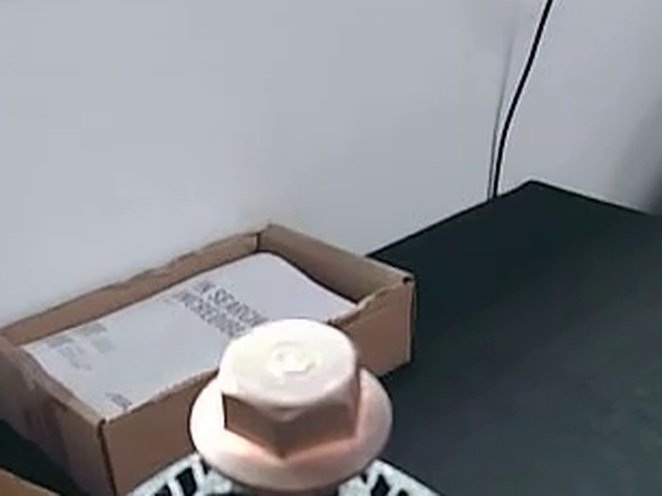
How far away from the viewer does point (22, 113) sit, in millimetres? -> 465 millimetres
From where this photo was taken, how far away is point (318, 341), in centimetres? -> 11.4 centimetres
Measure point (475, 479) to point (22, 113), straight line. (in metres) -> 0.279 metres
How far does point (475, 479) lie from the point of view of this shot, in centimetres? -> 48.4 centimetres
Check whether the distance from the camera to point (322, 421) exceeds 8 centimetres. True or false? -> true
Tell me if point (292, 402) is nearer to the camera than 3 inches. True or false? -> false
